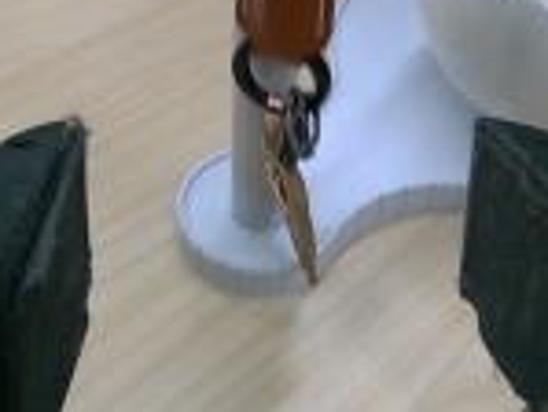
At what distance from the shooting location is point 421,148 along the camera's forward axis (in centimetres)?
31.3

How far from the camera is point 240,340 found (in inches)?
10.69

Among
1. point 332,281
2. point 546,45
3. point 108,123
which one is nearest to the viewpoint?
point 546,45

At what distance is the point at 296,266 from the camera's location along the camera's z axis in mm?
277

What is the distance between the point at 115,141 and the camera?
32.7 centimetres

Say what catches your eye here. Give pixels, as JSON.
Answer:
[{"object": "dangling charm", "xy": [292, 193]}]

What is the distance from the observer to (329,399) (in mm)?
260

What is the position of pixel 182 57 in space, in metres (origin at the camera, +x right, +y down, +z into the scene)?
(-0.043, -0.069, 0.364)

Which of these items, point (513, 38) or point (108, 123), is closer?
point (513, 38)

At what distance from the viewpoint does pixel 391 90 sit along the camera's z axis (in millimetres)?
335

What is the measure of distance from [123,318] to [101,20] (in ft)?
0.558

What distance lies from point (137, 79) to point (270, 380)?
15.6 cm

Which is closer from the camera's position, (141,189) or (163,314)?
(163,314)

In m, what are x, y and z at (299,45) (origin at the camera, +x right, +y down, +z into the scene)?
(0.006, -0.039, 0.192)

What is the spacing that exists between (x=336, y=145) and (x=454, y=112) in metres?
0.053

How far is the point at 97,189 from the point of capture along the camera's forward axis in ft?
1.012

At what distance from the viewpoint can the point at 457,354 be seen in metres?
0.273

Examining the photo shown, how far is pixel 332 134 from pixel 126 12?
134 mm
